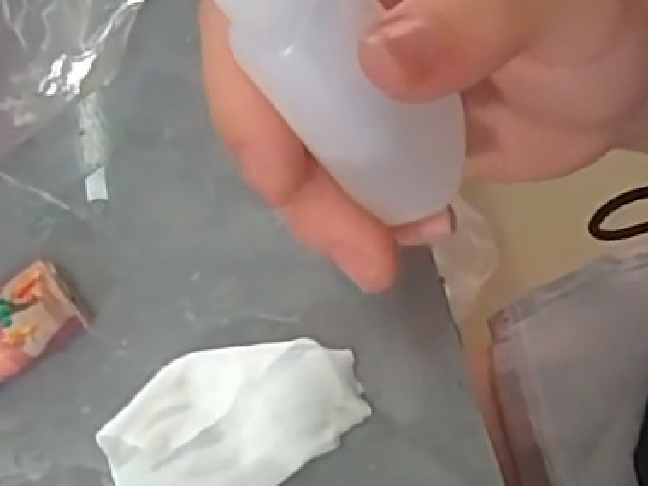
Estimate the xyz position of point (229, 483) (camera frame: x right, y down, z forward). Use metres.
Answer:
(-0.021, 0.054, 0.217)

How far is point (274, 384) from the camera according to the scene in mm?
225

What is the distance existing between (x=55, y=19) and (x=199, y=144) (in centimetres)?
6.5

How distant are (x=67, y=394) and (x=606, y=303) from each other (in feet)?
0.894

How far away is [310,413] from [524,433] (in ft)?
0.660

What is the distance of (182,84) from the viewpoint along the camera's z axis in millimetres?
274

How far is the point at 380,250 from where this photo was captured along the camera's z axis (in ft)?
0.577

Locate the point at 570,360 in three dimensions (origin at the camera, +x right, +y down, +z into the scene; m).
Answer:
(0.105, 0.050, 0.412)

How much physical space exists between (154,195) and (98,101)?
3.4 cm

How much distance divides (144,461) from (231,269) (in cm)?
5.4

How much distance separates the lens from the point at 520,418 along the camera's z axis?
15.83 inches

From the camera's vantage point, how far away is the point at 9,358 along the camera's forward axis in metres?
0.230

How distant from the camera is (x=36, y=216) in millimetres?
258

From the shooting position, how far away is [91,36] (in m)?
0.281

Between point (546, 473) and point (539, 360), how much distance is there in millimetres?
49

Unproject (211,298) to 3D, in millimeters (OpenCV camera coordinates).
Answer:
(-29, 14, 245)

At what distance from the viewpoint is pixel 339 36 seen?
15.7 cm

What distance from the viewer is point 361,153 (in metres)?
0.168
